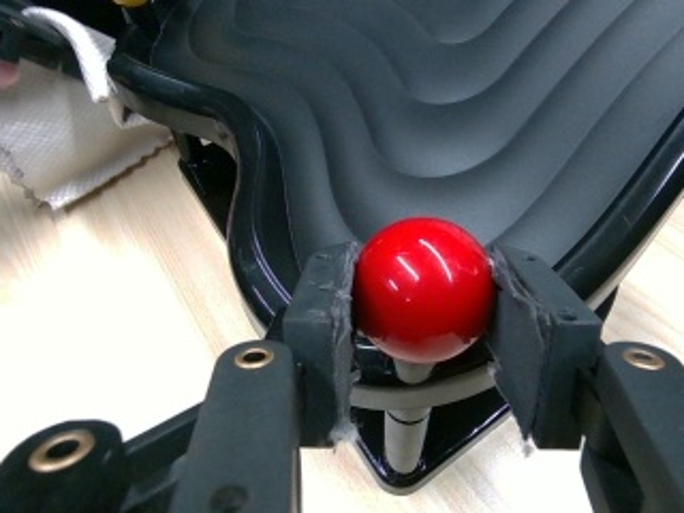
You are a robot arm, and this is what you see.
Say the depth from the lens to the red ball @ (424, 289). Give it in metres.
0.089 m.
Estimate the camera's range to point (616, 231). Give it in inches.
4.9 in.
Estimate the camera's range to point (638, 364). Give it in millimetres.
64 mm.
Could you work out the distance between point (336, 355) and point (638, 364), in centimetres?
4.6 cm.
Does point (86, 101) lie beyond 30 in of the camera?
Nope.
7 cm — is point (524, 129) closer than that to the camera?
Nope.
